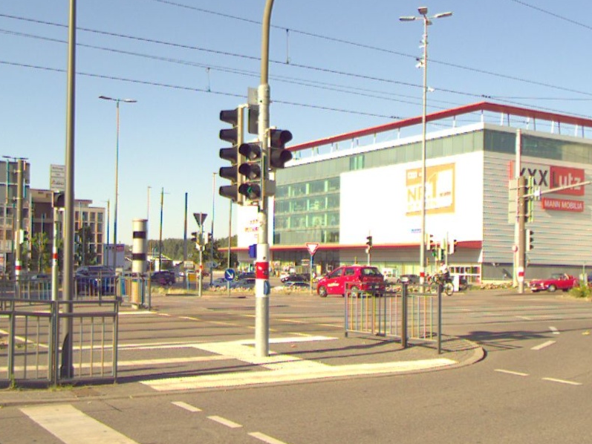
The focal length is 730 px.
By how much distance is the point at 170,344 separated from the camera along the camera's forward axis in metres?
10.7

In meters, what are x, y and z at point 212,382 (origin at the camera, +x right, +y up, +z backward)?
(-0.95, -1.74, -8.18)

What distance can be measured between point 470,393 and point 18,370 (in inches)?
192

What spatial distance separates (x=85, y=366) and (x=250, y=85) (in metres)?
4.65

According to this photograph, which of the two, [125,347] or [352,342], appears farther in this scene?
[352,342]

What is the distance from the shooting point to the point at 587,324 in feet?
54.2

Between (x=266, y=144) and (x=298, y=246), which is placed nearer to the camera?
(x=266, y=144)

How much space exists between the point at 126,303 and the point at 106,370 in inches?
492

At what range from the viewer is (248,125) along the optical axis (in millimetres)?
10789

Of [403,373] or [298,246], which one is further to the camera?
[298,246]

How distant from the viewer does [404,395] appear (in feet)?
26.2

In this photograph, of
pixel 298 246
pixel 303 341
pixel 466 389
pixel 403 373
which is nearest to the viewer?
pixel 466 389

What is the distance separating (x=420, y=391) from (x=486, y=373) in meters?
1.70

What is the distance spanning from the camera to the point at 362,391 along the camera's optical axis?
8060 mm

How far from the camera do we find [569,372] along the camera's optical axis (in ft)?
32.7

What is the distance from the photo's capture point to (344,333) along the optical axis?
12.9 meters

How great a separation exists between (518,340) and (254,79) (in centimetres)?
635

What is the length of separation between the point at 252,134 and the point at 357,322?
6.16m

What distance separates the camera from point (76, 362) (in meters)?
8.03

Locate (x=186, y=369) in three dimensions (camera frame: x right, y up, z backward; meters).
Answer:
(-1.35, -1.74, -8.85)

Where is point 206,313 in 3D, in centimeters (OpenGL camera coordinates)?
(-214, -208, -1705)

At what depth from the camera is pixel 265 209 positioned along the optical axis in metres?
10.7

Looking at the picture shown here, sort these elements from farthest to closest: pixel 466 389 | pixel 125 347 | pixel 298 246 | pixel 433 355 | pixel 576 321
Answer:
pixel 298 246 > pixel 576 321 > pixel 433 355 > pixel 125 347 > pixel 466 389
